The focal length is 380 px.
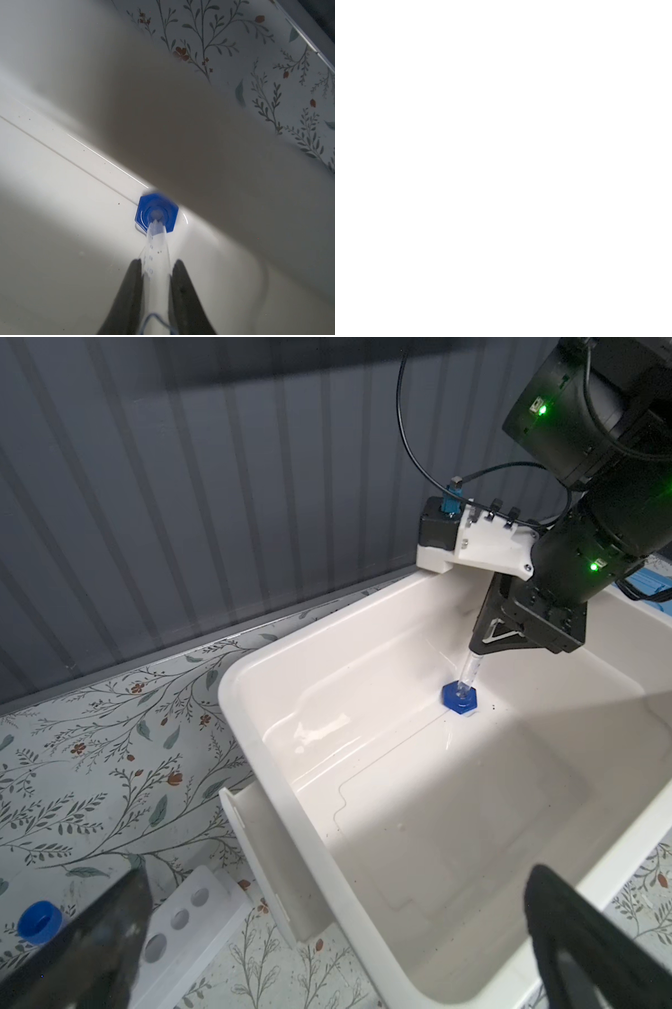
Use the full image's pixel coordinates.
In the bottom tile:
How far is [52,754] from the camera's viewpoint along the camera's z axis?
43.1 cm

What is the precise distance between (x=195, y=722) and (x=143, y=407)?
31.6 cm

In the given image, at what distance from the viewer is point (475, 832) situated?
0.361 meters

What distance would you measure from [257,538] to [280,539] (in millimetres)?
32

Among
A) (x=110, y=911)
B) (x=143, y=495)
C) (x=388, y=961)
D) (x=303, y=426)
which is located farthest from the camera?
(x=303, y=426)

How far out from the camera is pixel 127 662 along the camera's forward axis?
553 millimetres

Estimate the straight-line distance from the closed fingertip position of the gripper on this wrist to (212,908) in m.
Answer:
0.241

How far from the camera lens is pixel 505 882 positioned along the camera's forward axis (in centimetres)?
33.4

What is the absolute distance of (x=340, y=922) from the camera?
17.0 centimetres

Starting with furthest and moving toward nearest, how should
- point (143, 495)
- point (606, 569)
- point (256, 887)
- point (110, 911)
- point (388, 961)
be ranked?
point (143, 495) > point (256, 887) > point (606, 569) > point (388, 961) > point (110, 911)

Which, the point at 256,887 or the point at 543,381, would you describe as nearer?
the point at 543,381

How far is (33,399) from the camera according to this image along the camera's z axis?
34.0cm

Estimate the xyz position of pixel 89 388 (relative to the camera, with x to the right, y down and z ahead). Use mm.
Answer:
(-231, -250, 352)

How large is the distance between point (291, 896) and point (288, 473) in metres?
0.454

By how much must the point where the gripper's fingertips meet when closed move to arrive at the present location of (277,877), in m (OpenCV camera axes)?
(-0.031, 0.055, 0.113)

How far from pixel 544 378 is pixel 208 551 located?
409 millimetres

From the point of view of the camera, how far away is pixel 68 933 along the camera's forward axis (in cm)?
7.1

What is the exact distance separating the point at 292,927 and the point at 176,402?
1.484 ft

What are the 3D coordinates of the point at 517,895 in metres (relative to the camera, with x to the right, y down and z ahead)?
(0.158, 0.182, 0.329)

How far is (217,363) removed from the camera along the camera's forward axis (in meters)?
0.383

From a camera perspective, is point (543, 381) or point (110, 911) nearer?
point (110, 911)

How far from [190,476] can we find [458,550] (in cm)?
32.7

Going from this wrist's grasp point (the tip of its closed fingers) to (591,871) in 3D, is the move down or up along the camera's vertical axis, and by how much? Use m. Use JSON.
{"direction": "down", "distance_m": 0.038}

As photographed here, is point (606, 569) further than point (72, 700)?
No

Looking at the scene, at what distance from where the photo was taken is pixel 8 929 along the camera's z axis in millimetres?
323

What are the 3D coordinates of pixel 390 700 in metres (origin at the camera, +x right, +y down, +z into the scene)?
(0.060, 0.029, 0.412)

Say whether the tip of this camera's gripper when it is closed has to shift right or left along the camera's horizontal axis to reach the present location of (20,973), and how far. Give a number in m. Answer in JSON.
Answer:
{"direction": "left", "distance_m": 0.053}
